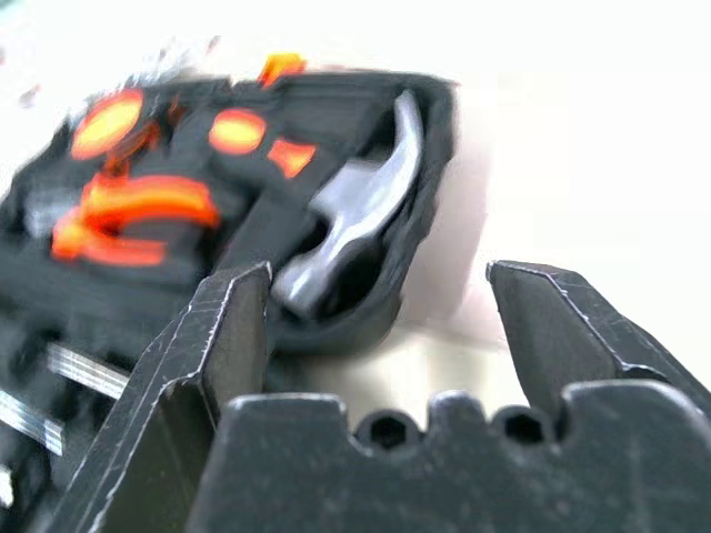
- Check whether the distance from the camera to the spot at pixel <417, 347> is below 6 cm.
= Nope.
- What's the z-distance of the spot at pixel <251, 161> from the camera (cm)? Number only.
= 19.3
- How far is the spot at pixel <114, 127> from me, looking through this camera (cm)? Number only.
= 24.9
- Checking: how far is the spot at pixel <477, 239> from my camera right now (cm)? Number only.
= 17.9
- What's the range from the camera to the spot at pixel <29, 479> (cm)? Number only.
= 15.3
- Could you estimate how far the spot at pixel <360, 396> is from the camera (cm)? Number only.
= 15.2
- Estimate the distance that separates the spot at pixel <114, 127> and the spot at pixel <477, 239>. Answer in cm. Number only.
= 21.1
